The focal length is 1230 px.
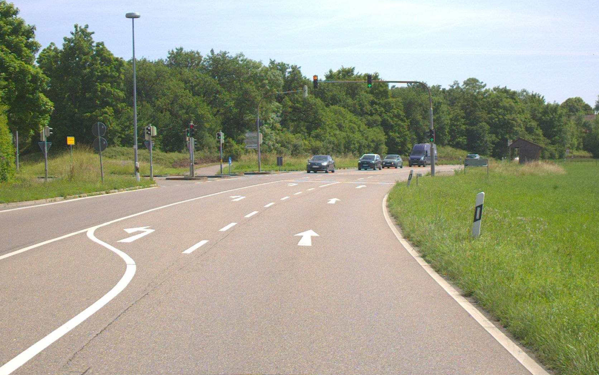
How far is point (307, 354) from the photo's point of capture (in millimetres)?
9702

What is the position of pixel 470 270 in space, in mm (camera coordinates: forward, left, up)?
(15400, -2138, -1035)

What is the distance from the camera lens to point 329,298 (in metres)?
13.6

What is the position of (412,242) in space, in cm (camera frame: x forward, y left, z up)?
(2303, -212, -101)

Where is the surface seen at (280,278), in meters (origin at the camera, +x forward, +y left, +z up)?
(15.75, 0.25, -1.16)

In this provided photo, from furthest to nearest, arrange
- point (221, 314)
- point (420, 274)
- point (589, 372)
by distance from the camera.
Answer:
point (420, 274) → point (221, 314) → point (589, 372)

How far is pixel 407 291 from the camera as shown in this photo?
570 inches

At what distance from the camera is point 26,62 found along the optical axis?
6327cm

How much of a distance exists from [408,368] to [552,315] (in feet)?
6.47

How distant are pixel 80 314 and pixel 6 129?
4710 cm

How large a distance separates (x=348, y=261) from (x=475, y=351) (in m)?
8.95

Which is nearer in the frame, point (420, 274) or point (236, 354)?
point (236, 354)

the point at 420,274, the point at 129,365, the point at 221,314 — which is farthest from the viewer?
the point at 420,274

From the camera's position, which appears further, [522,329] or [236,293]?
[236,293]

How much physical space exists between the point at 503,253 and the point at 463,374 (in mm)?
8388

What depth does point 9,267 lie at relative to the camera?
1634 cm

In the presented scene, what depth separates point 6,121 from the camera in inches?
2247

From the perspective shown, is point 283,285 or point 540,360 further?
point 283,285

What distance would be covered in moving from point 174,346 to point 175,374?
1.33 m

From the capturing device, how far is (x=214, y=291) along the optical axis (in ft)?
46.2

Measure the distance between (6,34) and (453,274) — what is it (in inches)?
2090

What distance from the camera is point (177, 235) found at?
23.8 meters

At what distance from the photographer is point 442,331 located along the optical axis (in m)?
11.1
